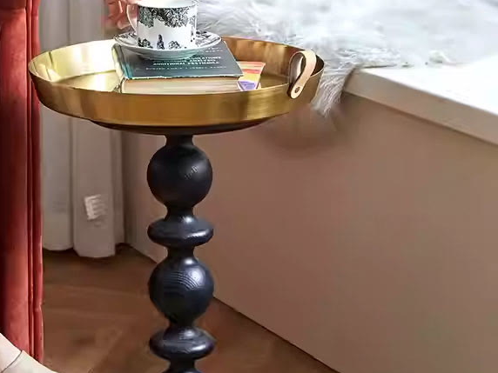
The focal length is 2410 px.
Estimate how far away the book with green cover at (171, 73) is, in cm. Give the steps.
Edge pixels: (119, 74), (247, 69)
Actual size ~ 16.8 cm
Apparent size = sqrt((247 - 119)**2 + (74 - 69)**2) = 128 px
Depth = focal length * actual size / apparent size = 2410 * 16.8 / 128 = 316.3 cm
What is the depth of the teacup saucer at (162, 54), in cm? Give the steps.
Edge pixels: (115, 42), (221, 40)
Actual size ~ 14.4 cm
Apparent size = sqrt((221 - 115)**2 + (42 - 40)**2) = 106 px
Depth = focal length * actual size / apparent size = 2410 * 14.4 / 106 = 327.4 cm
